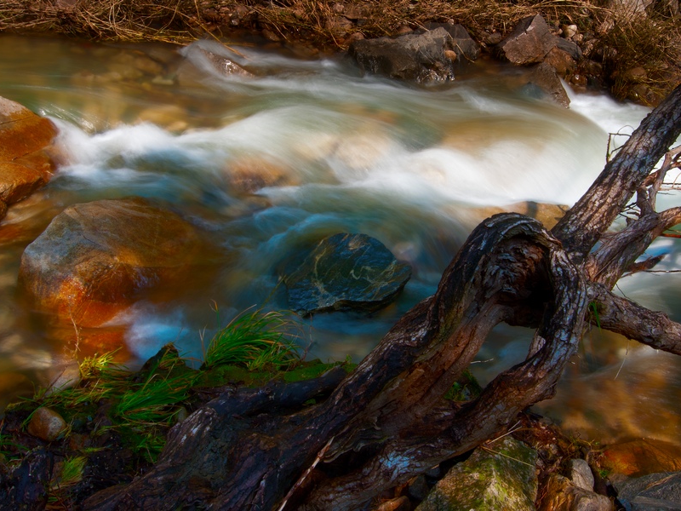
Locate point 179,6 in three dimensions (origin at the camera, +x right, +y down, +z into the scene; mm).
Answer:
(-2409, -3720, 8861)

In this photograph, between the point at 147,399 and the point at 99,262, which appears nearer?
the point at 147,399

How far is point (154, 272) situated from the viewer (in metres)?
4.66

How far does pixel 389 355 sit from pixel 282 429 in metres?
0.61

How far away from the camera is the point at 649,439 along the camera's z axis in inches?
140

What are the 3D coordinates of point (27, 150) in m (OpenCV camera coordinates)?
(-3.05, -1.02, 5.79)

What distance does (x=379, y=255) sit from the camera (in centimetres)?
487

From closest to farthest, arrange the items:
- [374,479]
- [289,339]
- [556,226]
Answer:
[374,479] → [556,226] → [289,339]

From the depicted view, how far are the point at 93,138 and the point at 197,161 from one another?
1222mm

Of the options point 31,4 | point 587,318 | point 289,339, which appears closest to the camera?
point 587,318

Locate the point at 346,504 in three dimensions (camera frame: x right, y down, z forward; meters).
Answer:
(0.02, 1.06, 2.52)

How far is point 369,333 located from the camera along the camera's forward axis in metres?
4.54

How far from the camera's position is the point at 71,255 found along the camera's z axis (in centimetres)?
435

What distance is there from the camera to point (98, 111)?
6.72 m

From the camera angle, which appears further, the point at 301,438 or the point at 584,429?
the point at 584,429

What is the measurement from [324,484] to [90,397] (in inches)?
67.5

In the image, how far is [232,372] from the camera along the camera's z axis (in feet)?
12.3

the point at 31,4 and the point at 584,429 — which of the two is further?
the point at 31,4

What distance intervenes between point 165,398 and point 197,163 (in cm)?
333

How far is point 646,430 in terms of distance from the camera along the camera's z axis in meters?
3.63

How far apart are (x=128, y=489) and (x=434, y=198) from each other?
472 centimetres

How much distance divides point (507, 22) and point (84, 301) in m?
8.23

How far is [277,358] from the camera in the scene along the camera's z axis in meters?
3.91
